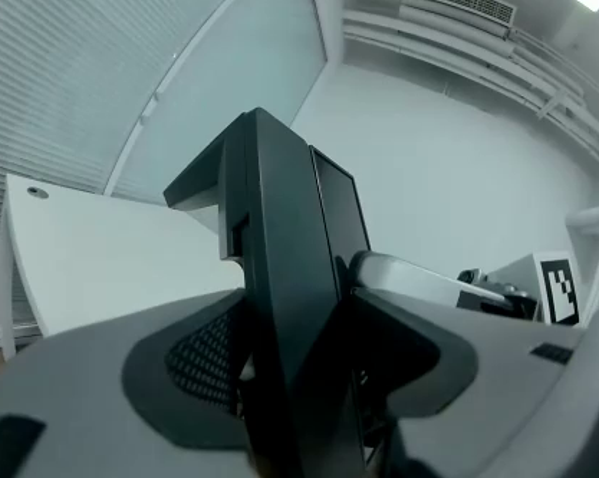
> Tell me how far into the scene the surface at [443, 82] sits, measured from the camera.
about 1.44m
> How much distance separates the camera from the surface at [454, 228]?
about 1.38m
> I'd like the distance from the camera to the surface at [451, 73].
about 1.42m
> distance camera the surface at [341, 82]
about 1.63m
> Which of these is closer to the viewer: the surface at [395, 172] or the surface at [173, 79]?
the surface at [173, 79]
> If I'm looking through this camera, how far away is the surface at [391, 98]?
about 1.53m
